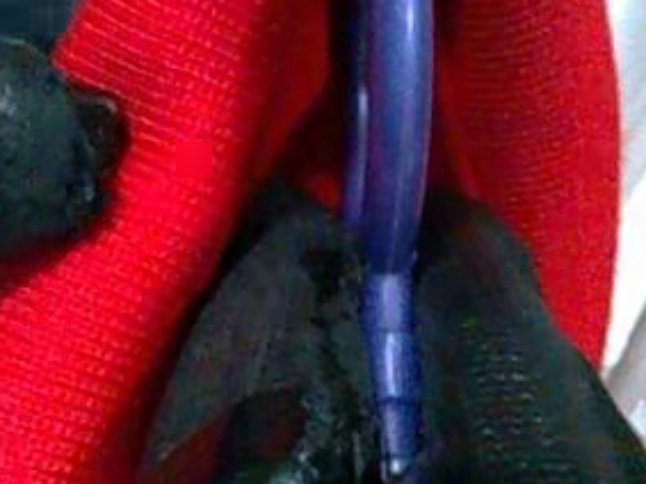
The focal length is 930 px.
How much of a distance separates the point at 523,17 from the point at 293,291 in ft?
0.133

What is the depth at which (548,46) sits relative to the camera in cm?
9.9

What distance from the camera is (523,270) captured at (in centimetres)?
8.6

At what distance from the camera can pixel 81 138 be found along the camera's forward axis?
0.076 meters

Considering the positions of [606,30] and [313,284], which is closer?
[313,284]

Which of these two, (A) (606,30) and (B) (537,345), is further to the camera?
(A) (606,30)

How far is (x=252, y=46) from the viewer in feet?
0.269

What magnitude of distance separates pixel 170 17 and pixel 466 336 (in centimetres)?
3.7

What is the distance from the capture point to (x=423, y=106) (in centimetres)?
8.3

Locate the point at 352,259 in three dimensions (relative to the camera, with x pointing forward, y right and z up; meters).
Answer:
(0.085, 0.003, -0.001)

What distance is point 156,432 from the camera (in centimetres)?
7.1

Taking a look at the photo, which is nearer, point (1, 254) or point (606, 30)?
point (1, 254)

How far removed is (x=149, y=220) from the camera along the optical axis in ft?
0.271

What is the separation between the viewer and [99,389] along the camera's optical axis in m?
0.082

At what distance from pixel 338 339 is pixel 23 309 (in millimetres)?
30

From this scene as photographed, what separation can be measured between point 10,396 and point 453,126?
0.184ft

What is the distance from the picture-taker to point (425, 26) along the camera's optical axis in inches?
3.21

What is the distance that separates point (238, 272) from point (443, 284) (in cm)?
1.8

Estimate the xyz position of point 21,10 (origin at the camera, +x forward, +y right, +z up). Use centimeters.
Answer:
(8.7, -2.9, 2.3)

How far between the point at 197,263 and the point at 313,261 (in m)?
0.011

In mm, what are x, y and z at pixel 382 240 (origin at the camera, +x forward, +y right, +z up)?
(84, 5, 0)
